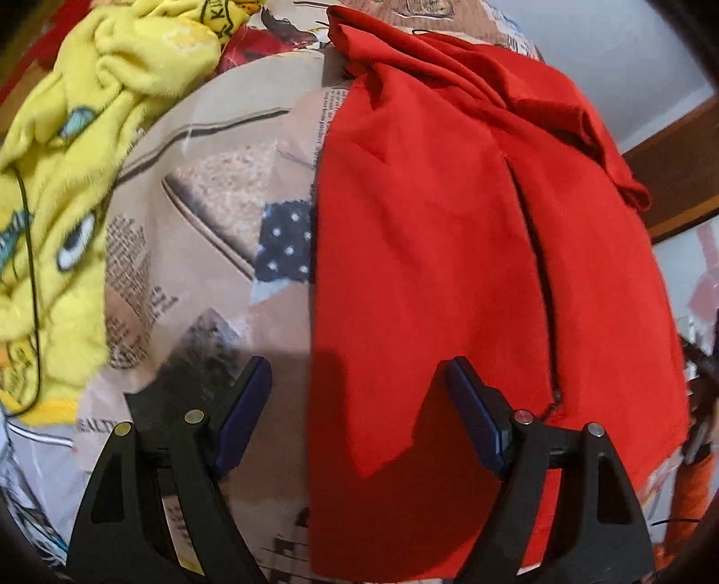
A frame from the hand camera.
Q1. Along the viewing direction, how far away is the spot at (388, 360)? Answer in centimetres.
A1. About 10.6cm

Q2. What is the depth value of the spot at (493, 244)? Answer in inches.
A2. About 4.8in

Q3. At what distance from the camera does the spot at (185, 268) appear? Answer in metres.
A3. About 0.113m

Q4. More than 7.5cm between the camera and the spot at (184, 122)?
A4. Yes

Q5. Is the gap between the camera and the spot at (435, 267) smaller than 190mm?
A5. Yes

